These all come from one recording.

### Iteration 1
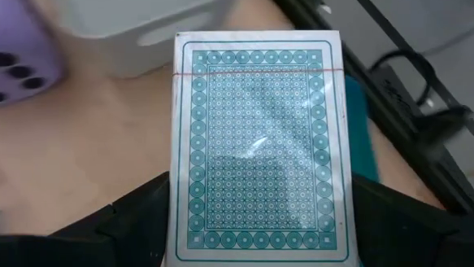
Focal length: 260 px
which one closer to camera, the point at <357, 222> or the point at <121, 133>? The point at <357, 222>.
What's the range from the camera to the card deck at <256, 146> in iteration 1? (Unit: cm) 9.6 cm.
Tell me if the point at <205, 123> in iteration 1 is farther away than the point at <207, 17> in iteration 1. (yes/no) No.

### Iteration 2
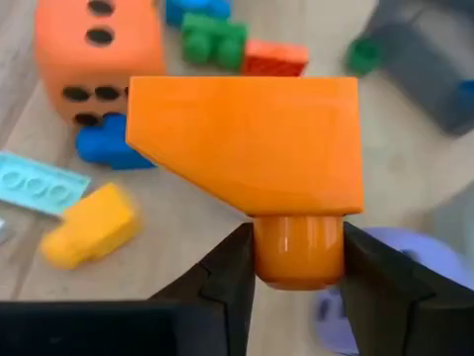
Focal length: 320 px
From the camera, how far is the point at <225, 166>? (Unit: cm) 8.7 cm.
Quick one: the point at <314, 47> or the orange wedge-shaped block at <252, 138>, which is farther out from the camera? The point at <314, 47>.
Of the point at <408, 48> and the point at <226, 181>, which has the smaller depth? The point at <226, 181>.

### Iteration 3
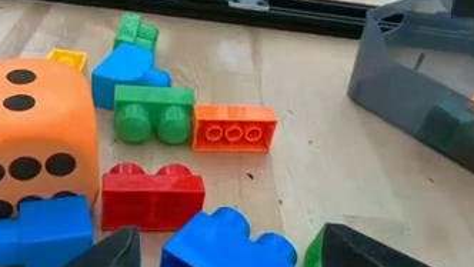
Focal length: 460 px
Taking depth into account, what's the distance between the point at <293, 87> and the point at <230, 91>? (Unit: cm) 6.9 cm.
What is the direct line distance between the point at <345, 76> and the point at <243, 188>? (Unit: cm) 22.9 cm.
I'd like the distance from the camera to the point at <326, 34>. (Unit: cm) 59.9 cm.
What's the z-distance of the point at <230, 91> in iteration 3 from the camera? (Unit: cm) 44.8 cm.
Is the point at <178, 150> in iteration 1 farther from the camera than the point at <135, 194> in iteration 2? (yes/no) No.
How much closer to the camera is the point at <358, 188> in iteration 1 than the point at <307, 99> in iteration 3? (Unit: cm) 37.4 cm.
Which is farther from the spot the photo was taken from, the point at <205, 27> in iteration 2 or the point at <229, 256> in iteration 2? The point at <205, 27> in iteration 2.
